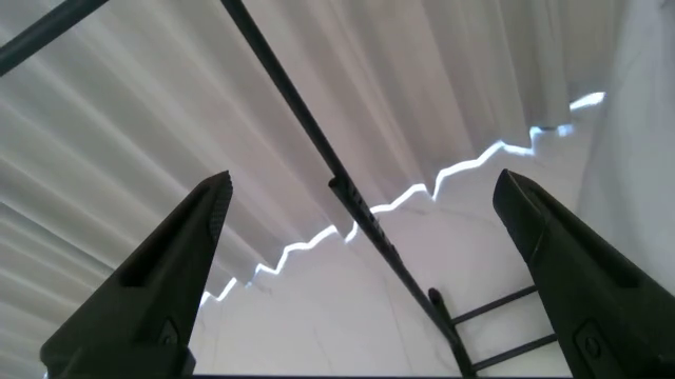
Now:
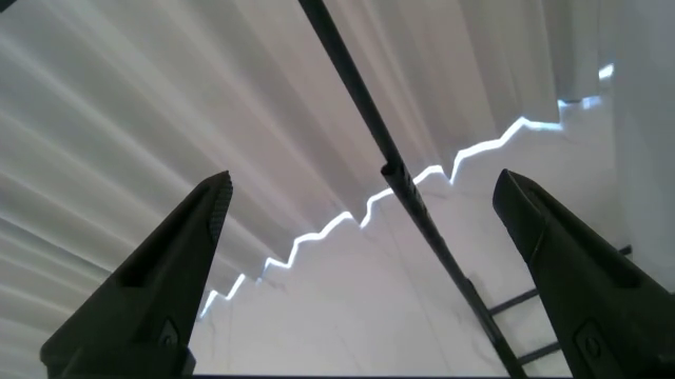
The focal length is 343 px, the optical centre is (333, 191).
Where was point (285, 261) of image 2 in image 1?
[274, 268]
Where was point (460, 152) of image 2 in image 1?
[441, 170]
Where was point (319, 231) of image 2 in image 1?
[307, 241]
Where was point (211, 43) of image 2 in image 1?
[210, 66]
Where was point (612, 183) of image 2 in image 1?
[575, 206]
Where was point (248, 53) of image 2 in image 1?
[243, 75]
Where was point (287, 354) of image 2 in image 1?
[268, 354]
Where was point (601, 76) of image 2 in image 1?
[573, 106]
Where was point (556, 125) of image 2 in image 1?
[529, 150]
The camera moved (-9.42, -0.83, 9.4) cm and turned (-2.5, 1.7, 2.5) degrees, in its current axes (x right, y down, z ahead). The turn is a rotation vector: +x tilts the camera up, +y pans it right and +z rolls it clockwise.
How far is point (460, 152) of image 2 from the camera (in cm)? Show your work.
Same point in image 1: (441, 170)
Lens distortion: small
Corrected for the turn = (441, 170) rotated by (2.5, -1.7, -2.5) degrees = (429, 151)
Shift in x = 429 - 460 = -31 px
Pixels from centre = 429 - 333 = 96 px
Depth = (focal length * move right - pixels from centre * move ahead) / shift = (343 * (-9.42) - 96 * 9.4) / (-31) = (-3231.06 - 902.4) / (-31) = -4133.46 / (-31) = 133.3 cm
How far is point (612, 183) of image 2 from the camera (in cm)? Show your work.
Same point in image 1: (575, 206)
Lens distortion: small
Corrected for the turn = (575, 206) rotated by (2.5, -1.7, -2.5) degrees = (560, 181)
Shift in x = 560 - 612 = -52 px
Pixels from centre = 560 - 333 = 227 px
Depth = (focal length * move right - pixels from centre * move ahead) / shift = (343 * (-9.42) - 227 * 9.4) / (-52) = (-3231.06 - 2133.8) / (-52) = -5364.86 / (-52) = 103.2 cm
